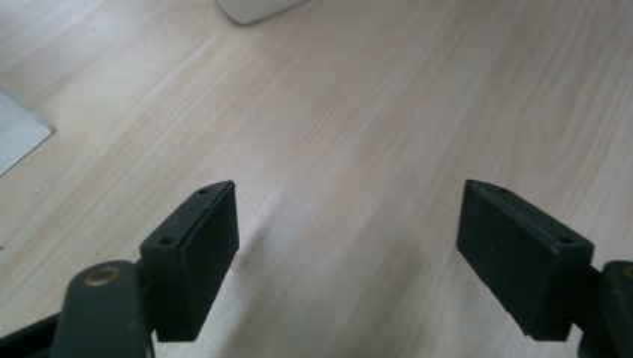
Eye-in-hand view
Next: the point at column 32, row 318 or the point at column 520, row 27, which is closer to the camera?
A. the point at column 32, row 318
B. the point at column 520, row 27
=> A
Which sits closer to the camera, the point at column 247, row 33 or the point at column 20, row 312, in this frame?
A. the point at column 247, row 33
B. the point at column 20, row 312
=> B
Is the distance from the camera to the point at column 490, row 340 greater than the distance to the point at column 448, row 177?
A. No
B. Yes
=> A
Would you say the point at column 359, row 201 sits under 5.6 cm away from the camera?
A. No
B. Yes
=> A
